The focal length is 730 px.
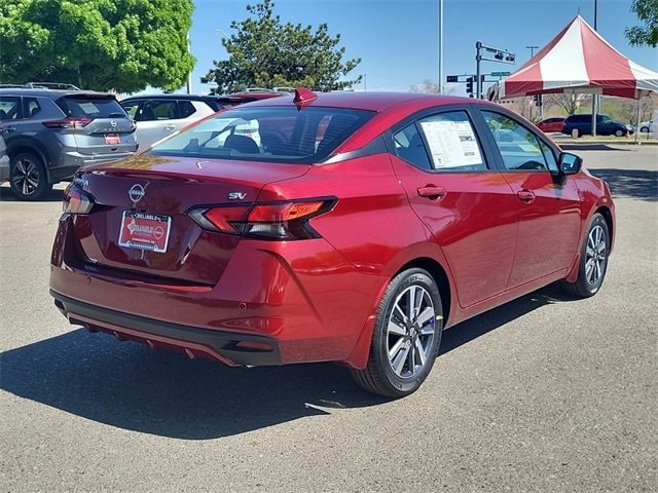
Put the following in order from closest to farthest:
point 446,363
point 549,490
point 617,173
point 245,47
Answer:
1. point 549,490
2. point 446,363
3. point 617,173
4. point 245,47

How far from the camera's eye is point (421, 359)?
13.9 ft

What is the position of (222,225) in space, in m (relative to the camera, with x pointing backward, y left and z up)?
(-3.47, 0.50, 0.10)

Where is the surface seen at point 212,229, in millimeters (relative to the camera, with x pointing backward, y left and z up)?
(-3492, 556, 81)

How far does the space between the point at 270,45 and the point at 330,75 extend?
157 inches

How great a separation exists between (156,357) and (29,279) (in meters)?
2.70

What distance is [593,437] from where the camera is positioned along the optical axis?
369cm

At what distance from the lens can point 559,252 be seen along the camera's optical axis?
563 centimetres

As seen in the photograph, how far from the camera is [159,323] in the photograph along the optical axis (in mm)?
3594

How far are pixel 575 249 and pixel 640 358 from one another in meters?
1.28

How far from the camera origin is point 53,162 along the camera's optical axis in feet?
39.7

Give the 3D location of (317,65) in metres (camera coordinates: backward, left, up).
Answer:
(-43.28, 0.70, 10.72)

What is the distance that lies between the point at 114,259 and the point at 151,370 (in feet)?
3.30

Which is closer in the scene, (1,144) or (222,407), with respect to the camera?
(222,407)

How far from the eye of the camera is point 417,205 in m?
4.11

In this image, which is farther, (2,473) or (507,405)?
(507,405)

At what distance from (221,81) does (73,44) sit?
16.4m

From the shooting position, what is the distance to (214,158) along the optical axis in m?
4.05

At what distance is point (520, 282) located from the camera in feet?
16.9

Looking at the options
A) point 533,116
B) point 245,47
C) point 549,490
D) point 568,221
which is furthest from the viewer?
point 533,116

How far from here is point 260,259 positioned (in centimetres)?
341

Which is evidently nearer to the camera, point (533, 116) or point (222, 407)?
point (222, 407)

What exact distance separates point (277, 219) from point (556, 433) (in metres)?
1.79
